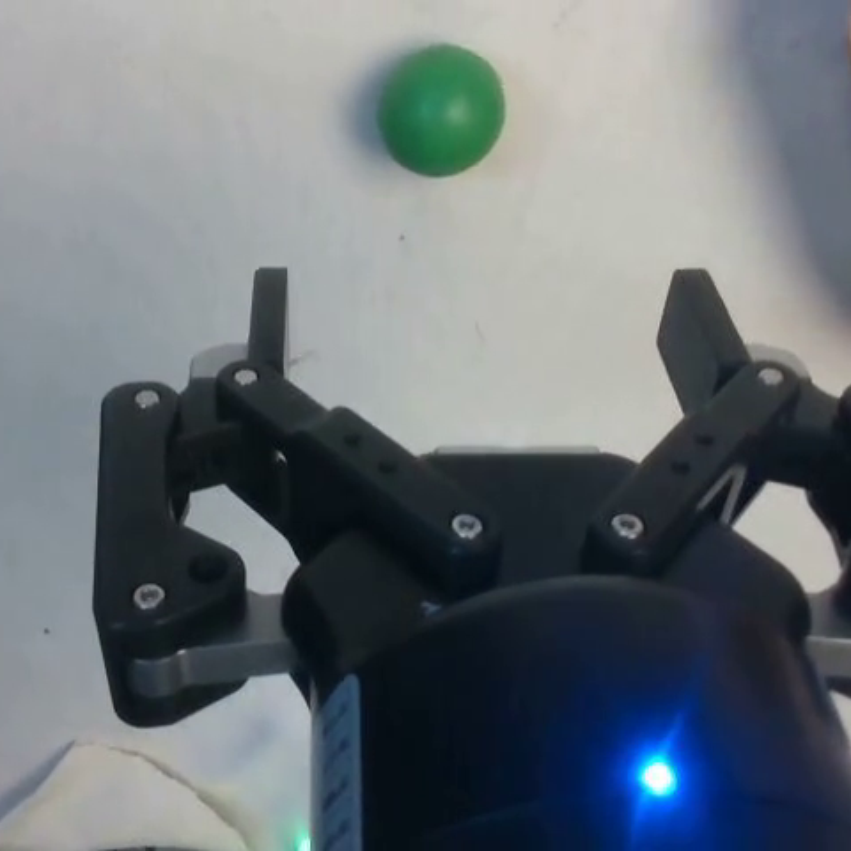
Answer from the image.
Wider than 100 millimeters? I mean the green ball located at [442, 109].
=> No
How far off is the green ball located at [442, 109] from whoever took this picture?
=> Approx. 0.361 meters
